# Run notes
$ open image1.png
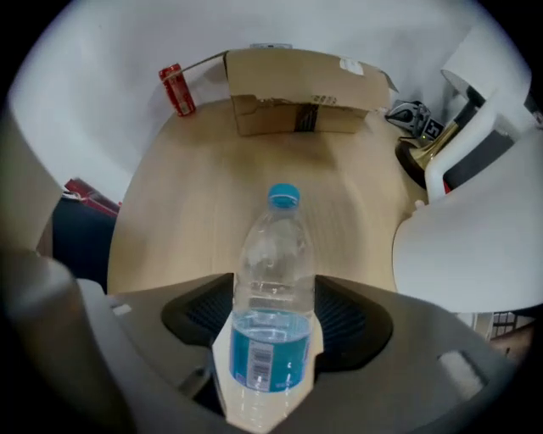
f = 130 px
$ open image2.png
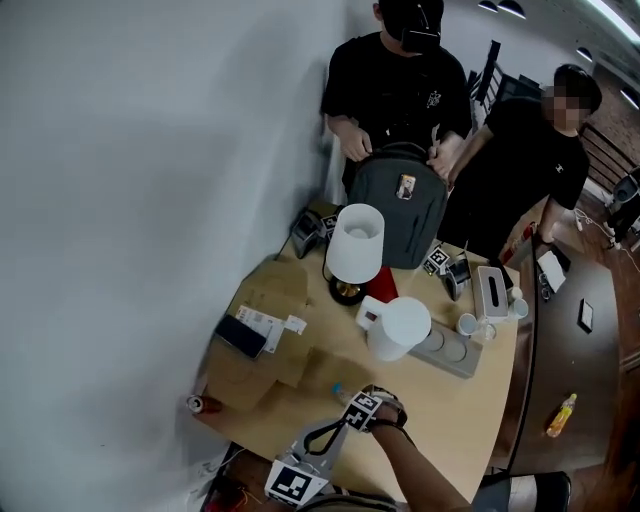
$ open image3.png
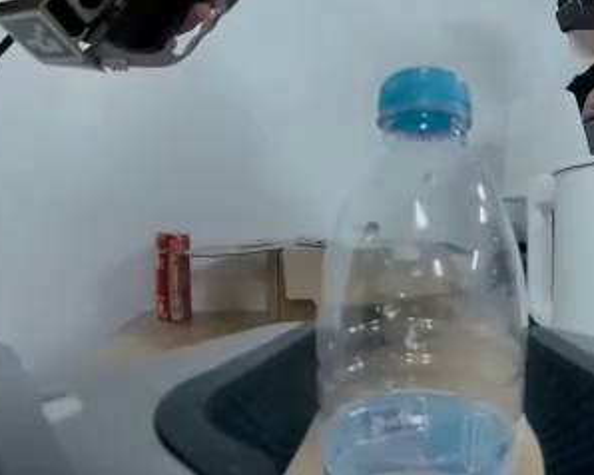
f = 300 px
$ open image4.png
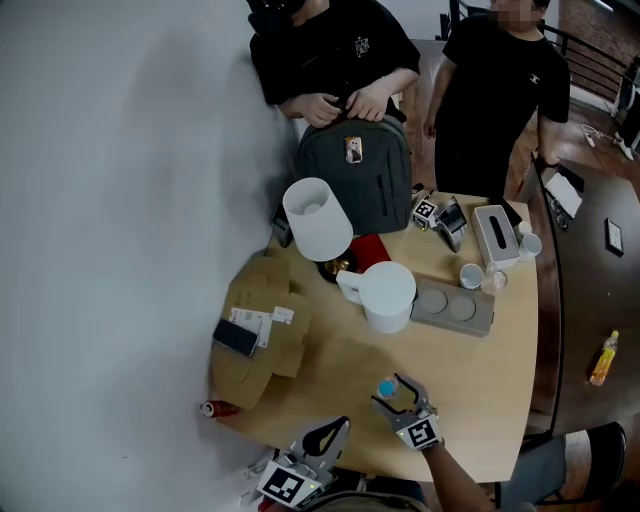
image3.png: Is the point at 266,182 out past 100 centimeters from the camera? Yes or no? no
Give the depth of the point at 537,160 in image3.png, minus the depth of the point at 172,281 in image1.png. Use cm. 15.9 centimeters
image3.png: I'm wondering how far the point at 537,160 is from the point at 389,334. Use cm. 39.2 centimeters
